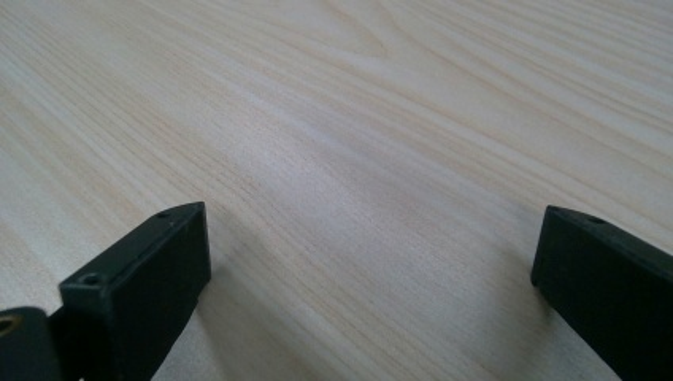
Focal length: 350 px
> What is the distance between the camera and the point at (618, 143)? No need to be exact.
approximately 12 centimeters
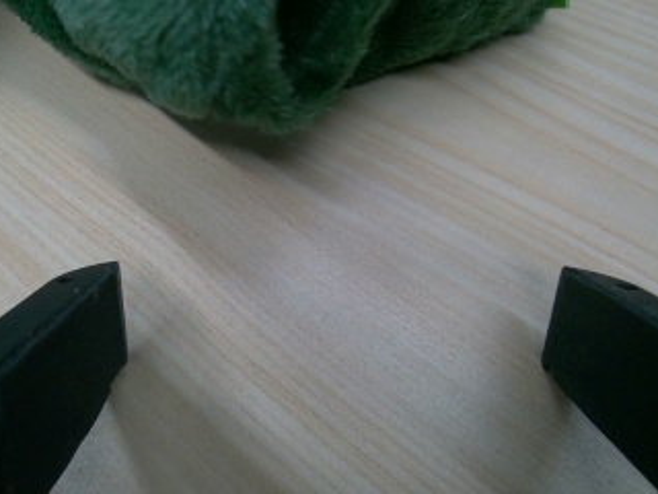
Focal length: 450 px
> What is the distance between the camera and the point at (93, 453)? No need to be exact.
approximately 9 centimeters
